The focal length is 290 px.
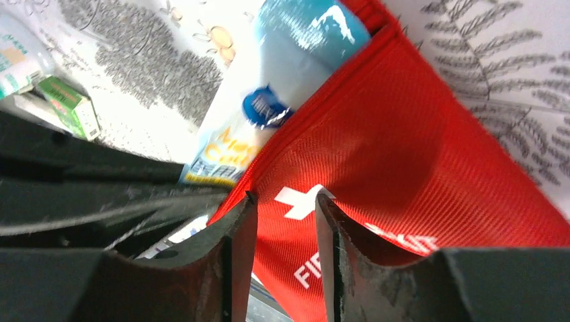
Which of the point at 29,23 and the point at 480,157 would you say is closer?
the point at 480,157

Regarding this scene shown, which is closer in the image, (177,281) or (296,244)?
(177,281)

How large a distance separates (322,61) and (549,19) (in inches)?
2.32

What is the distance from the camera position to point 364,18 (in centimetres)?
8.8

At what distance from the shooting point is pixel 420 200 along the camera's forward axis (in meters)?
0.110

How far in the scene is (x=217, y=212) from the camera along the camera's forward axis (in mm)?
164

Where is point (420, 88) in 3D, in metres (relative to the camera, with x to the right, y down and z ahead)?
(0.042, -0.024, 0.091)

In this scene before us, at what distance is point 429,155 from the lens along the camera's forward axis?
9.9 centimetres

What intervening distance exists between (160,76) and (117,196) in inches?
3.19

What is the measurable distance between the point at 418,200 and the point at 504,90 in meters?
0.046

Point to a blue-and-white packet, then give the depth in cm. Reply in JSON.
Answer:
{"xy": [269, 113], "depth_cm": 11.2}

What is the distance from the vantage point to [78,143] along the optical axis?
0.126 meters

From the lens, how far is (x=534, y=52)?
3.07 inches

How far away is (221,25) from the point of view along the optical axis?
12.3 centimetres

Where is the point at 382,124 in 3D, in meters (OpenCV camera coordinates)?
(0.033, -0.014, 0.102)

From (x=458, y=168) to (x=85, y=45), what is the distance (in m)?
0.225

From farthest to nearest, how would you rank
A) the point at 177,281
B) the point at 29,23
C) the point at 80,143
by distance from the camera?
the point at 29,23 > the point at 80,143 > the point at 177,281

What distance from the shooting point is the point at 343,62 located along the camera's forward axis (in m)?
0.095

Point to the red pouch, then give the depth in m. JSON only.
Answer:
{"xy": [430, 155], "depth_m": 0.099}
